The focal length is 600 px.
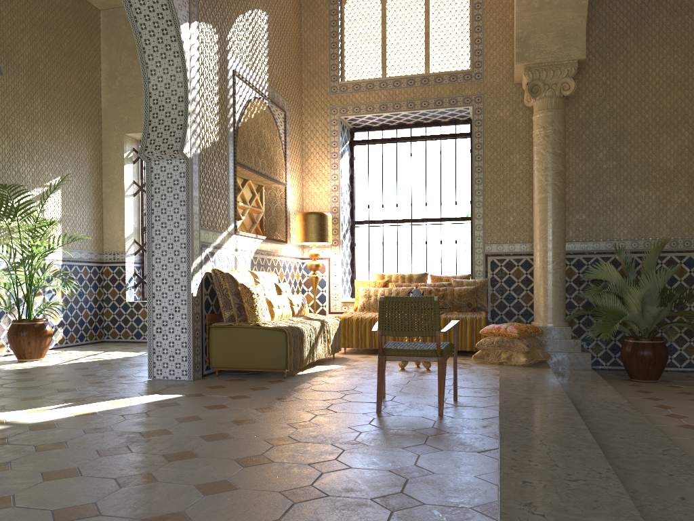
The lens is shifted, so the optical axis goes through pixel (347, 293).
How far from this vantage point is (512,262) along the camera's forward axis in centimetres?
1213

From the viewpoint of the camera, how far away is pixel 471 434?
529 centimetres

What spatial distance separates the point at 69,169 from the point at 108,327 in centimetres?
376

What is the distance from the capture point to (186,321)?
8.41 m

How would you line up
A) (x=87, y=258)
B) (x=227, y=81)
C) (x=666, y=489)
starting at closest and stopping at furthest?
(x=666, y=489) < (x=227, y=81) < (x=87, y=258)

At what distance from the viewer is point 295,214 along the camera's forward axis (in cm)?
1277

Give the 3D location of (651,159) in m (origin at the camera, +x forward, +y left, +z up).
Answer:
(11.48, -5.83, 2.58)

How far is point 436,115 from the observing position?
1294cm

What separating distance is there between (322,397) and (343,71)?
28.4 ft

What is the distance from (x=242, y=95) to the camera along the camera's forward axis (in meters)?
10.2

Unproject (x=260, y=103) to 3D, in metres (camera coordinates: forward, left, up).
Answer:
(10.87, 1.56, 3.45)

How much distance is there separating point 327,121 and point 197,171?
516 cm

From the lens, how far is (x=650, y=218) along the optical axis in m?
11.5

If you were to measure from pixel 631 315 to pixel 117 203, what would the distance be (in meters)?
11.4

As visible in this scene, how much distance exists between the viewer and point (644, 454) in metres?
5.27

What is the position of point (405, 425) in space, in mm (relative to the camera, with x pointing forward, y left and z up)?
(5629, -550, -1234)

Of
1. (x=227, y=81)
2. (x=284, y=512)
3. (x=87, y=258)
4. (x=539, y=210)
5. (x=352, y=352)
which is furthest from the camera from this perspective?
(x=87, y=258)

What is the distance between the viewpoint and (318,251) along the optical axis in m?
12.3

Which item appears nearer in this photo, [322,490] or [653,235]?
[322,490]

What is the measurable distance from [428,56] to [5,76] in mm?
8466

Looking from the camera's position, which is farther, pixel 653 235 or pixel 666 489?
pixel 653 235

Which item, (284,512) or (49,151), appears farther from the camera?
(49,151)

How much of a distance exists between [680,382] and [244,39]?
9.45 m
